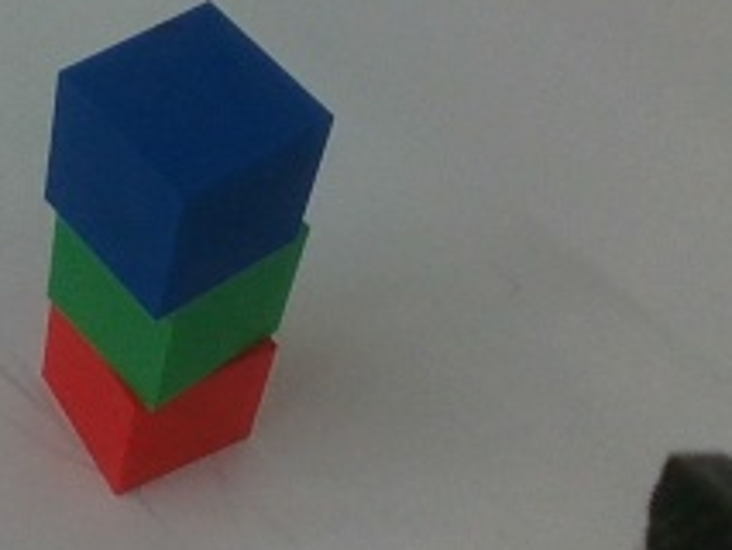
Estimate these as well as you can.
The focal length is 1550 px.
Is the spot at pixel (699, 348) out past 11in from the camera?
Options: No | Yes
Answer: Yes
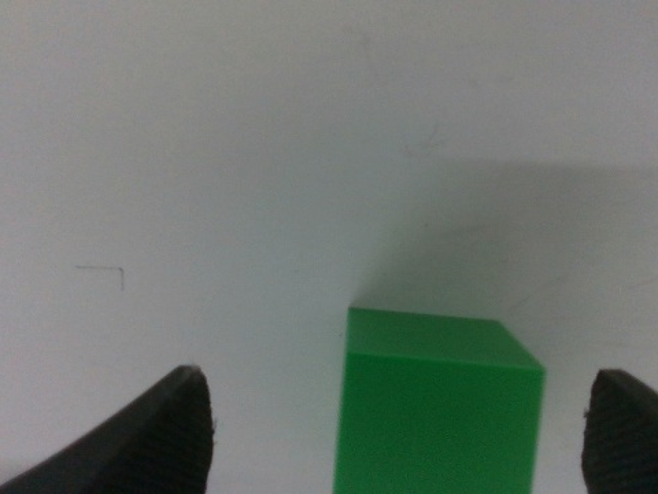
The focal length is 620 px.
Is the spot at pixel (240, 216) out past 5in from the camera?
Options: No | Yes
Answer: Yes
